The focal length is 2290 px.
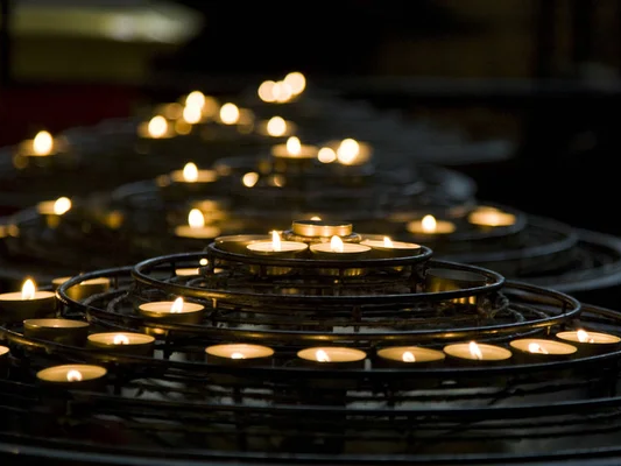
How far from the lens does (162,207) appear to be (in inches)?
328

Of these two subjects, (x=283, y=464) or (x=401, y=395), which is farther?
(x=401, y=395)

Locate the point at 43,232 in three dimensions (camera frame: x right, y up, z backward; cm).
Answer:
(-99, 0, -854)

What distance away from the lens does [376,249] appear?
202 inches

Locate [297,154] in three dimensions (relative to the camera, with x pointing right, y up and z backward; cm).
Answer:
(-5, 29, -858)

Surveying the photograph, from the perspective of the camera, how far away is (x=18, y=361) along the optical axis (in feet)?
15.2

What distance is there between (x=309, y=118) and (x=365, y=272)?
342 inches

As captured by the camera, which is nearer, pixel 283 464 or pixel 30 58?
pixel 283 464

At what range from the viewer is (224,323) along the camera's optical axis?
5233mm

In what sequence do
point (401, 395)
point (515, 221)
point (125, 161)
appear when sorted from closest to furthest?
point (401, 395), point (515, 221), point (125, 161)

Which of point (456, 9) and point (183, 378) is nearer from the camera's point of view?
point (183, 378)

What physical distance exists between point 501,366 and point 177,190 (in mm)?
4260

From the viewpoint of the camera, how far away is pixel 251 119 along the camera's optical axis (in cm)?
1254

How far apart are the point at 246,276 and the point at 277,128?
653cm

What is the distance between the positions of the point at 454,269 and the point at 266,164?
3407 mm

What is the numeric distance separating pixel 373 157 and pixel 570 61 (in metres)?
15.3

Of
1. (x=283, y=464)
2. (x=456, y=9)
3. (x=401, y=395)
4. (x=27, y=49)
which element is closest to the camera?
(x=283, y=464)

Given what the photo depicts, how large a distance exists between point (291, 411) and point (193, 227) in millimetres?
3627

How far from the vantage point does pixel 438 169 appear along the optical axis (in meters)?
12.0

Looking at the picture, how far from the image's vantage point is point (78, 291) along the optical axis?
5421mm

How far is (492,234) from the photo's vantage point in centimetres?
782

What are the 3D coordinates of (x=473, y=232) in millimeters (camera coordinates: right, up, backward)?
(587, 2, -8265)

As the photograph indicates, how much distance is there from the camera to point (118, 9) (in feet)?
54.7
